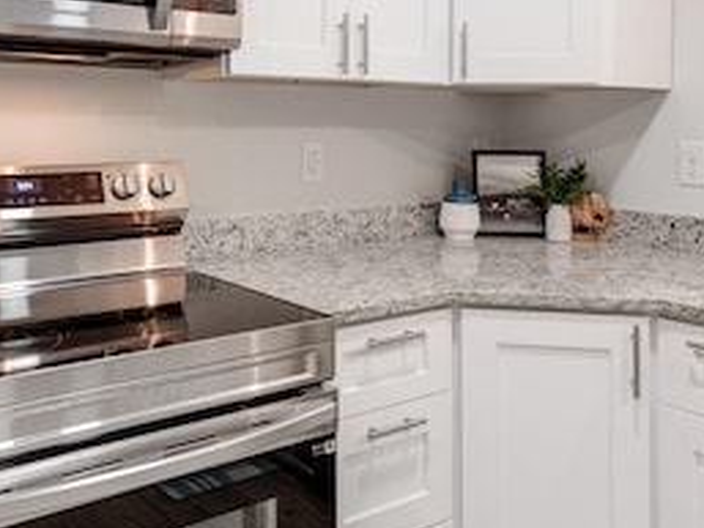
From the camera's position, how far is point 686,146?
2.41 metres

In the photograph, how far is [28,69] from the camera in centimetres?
188

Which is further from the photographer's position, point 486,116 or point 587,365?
point 486,116

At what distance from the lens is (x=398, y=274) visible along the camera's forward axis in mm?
2049

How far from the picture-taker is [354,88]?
2.45 m

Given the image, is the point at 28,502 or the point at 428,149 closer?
the point at 28,502

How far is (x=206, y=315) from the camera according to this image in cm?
164

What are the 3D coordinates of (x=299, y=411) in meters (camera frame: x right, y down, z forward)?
(-0.10, 0.25, 1.58)

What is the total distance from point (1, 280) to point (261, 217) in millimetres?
765

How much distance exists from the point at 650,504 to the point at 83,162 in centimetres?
145

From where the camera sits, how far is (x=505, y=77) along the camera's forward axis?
226cm

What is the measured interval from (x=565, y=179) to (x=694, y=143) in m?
0.38

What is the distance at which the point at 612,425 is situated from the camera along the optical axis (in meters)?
1.90

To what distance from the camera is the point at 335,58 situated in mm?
2032

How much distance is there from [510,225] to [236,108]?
92 cm

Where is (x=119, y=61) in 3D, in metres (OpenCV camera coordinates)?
(-0.53, -0.46, 1.90)

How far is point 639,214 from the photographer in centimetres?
255

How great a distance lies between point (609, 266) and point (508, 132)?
32.3 inches

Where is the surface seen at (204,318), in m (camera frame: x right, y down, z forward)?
(-0.28, 0.09, 1.62)

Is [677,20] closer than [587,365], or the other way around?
[587,365]

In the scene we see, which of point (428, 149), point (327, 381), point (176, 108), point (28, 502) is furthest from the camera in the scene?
point (428, 149)

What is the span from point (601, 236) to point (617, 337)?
81 cm

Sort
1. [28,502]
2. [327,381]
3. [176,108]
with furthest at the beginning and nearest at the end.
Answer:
1. [176,108]
2. [327,381]
3. [28,502]
